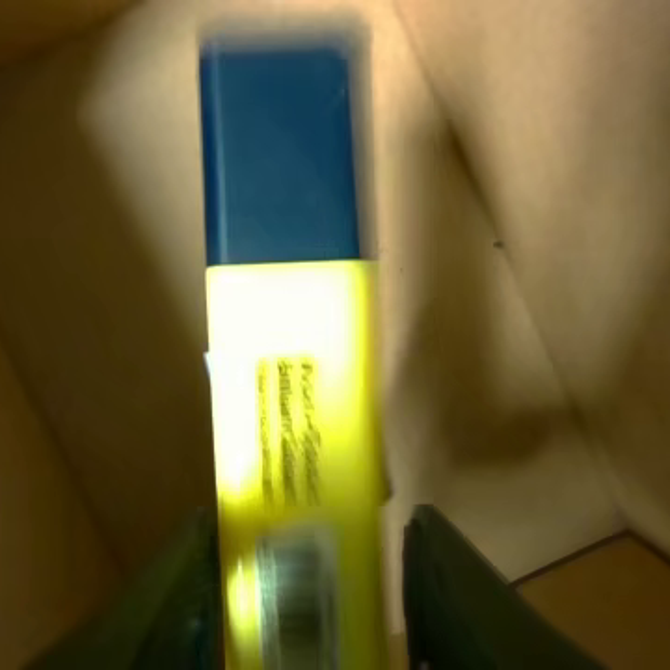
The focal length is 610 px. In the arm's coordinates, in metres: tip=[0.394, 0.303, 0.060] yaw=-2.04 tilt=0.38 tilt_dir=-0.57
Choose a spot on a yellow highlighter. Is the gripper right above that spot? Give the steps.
Yellow highlighter: at (300, 482)
Spot straight below the gripper: (307, 554)
Offset right in the picture ≈ -0.001 m
Offset up in the picture ≈ 0.017 m
Picture right, in the arm's axes = (cos(yaw), sin(yaw)) = (cos(-2.04), sin(-2.04)) = (-0.452, -0.892)
Picture up, in the arm's axes = (-sin(yaw), cos(yaw)) = (0.892, -0.452)
Move = offset right × picture right + offset up × picture up = -0.001 × (-0.452, -0.892) + 0.017 × (0.892, -0.452) = (0.016, -0.007) m
Goal = tip + move = (0.394, 0.303) + (0.016, -0.007) = (0.410, 0.296) m
Length of the move = √(0.016² + (-0.007)²) = 0.017 m
Lined up (within 0.02 m)? 0.017 < 0.02, so yes
